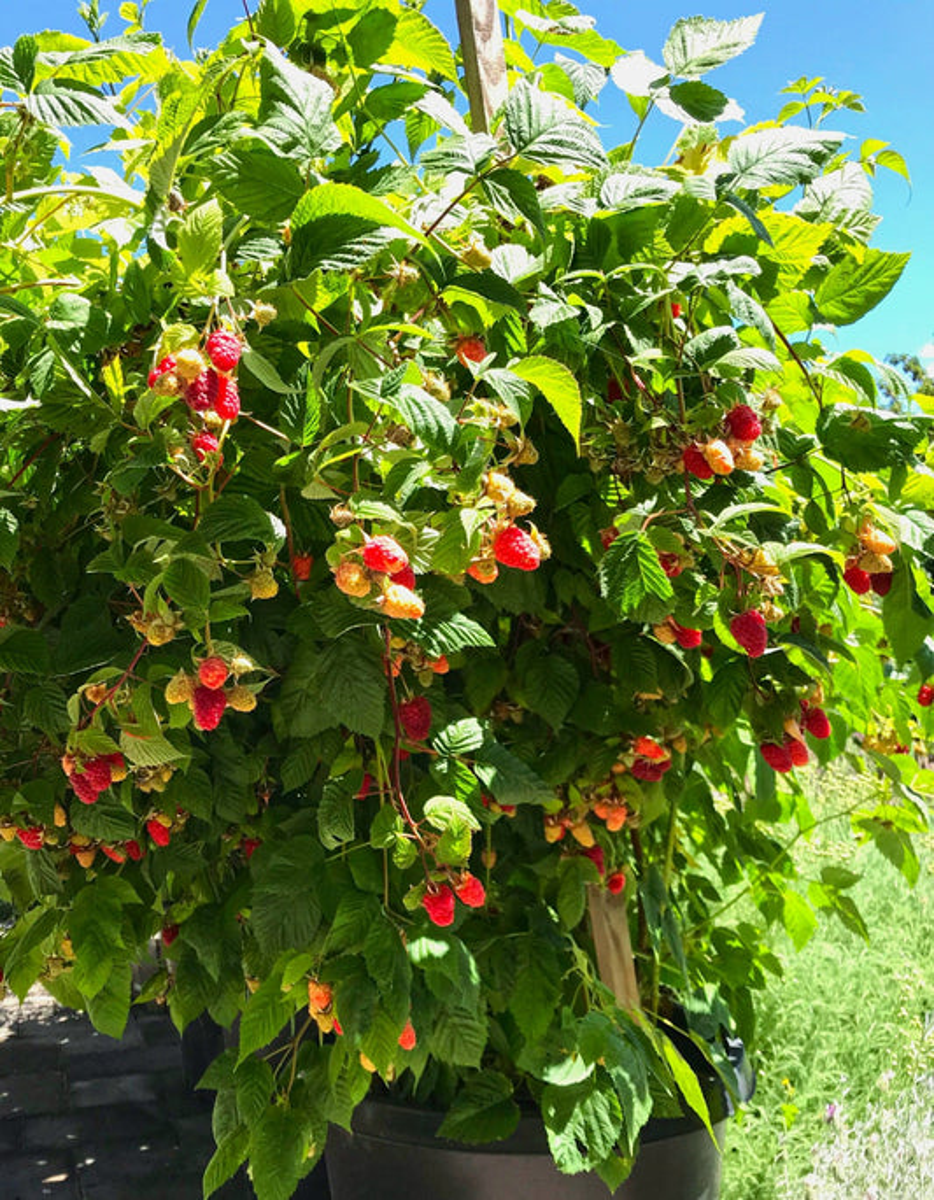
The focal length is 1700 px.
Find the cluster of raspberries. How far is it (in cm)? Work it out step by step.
Pixel: (204, 384)
Endpoints: (202, 461), (216, 330)
Size in pixels = sqrt((216 - 202)^2 + (461 - 330)^2) = 132 px
Actual size ≈ 7.6 cm
Depth = focal length * actual size / size in pixels = 1700 * 7.6 / 132 = 97.9 cm
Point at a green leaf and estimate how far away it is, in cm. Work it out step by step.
Pixel: (295, 111)
Endpoints: (268, 42), (314, 160)
Size in pixels = sqrt((314 - 268)^2 + (160 - 42)^2) = 127 px
Actual size ≈ 7.7 cm
Depth = focal length * actual size / size in pixels = 1700 * 7.7 / 127 = 103.1 cm
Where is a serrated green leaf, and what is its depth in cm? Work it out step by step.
Pixel: (707, 42)
Endpoints: (663, 56), (761, 23)
Size in pixels = sqrt((761 - 663)^2 + (56 - 23)^2) = 103 px
Actual size ≈ 7.3 cm
Depth = focal length * actual size / size in pixels = 1700 * 7.3 / 103 = 120.5 cm
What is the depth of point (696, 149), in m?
1.33
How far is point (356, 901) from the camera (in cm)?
120.5
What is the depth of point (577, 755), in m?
1.47
